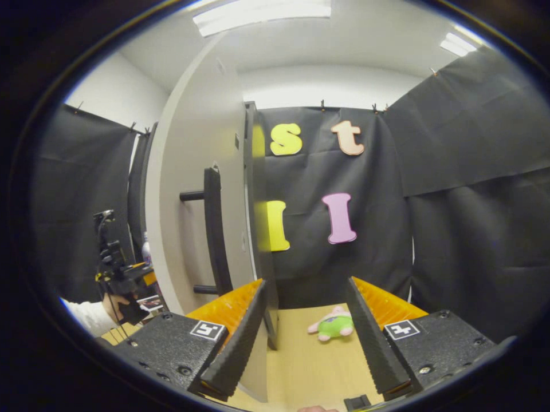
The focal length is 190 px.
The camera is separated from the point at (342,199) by 92.5 centimeters.
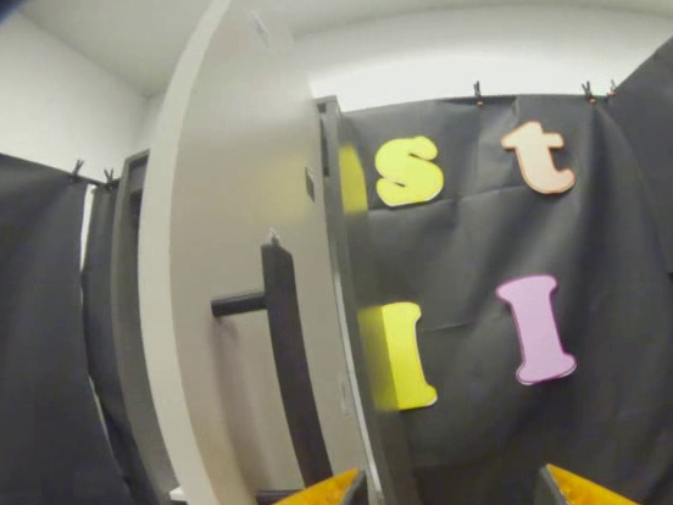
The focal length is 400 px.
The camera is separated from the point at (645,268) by 76.8 centimeters.
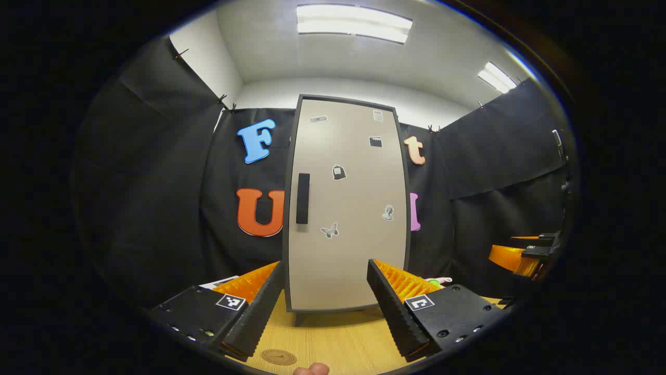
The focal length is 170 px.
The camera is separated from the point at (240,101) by 166.1 centimeters.
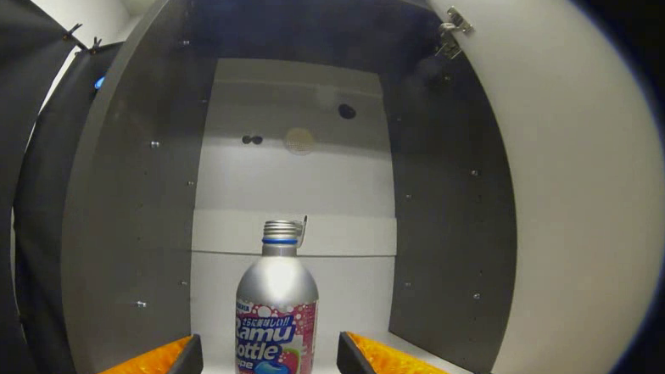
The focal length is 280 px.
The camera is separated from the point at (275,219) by 41.3 centimeters.
